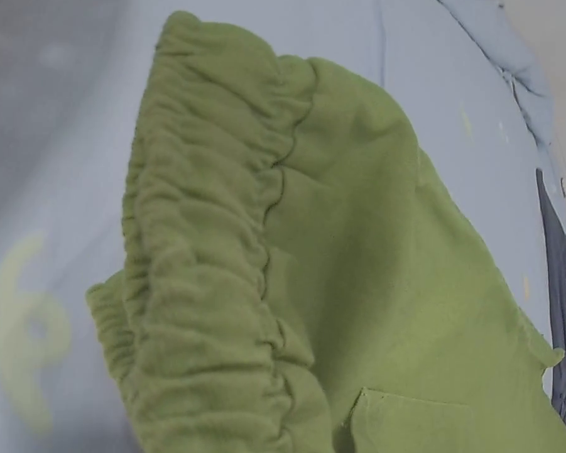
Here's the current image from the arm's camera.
(1) how far is it the point at (85,158) to the point at (538,226)
Measure in m.
Solution: 0.678 metres
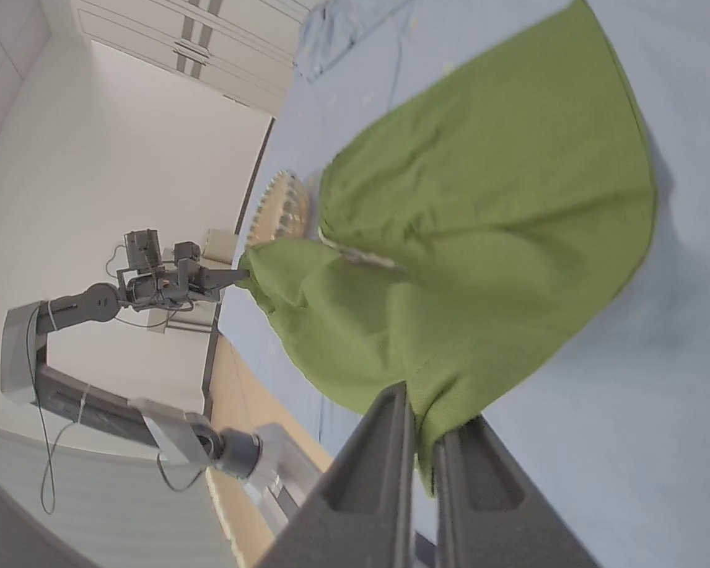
(2) how far is it the point at (631,315) to the point at (587,251)
Measure in m.
Solution: 0.058 metres
